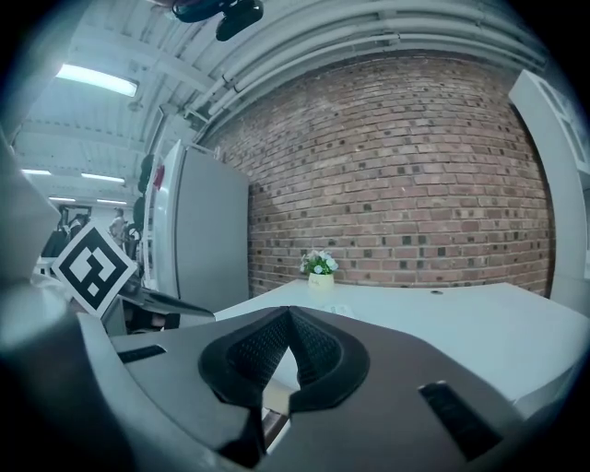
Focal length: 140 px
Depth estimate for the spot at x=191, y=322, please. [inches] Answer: 5.1
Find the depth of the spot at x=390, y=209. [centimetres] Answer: 59.5
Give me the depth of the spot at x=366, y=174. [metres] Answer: 0.646
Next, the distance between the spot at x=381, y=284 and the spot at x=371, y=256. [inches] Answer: 5.9
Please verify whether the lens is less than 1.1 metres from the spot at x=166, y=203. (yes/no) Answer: Yes.
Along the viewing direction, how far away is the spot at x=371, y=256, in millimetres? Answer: 639
